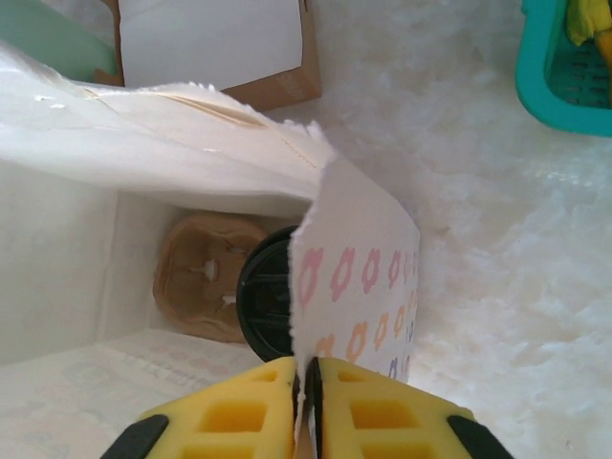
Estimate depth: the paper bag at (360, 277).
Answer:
12.0 cm.
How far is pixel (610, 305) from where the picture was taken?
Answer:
27.0 cm.
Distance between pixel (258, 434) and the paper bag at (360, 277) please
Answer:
6.8 cm.
